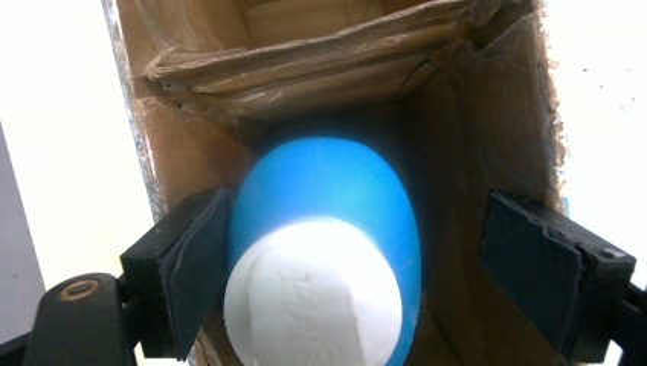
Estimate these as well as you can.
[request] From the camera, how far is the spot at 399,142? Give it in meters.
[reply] About 0.231 meters from the camera.
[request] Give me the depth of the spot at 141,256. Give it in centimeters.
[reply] I'd say 6.0 centimeters.
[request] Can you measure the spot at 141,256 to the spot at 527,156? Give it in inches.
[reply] The distance is about 3.8 inches.
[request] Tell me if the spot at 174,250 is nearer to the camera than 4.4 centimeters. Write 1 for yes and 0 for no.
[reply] 0
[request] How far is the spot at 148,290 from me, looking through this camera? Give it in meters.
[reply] Estimated at 0.061 meters.
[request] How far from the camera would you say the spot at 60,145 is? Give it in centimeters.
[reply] Depth: 27.1 centimeters.
